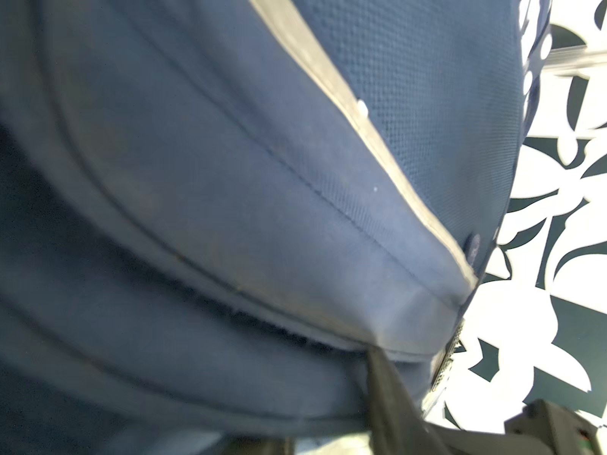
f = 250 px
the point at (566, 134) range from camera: 51.1 cm
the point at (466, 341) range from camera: 66.8 cm
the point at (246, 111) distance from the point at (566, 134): 77.9 cm
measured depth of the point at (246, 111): 4.7 cm
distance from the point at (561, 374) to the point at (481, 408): 21.2 cm
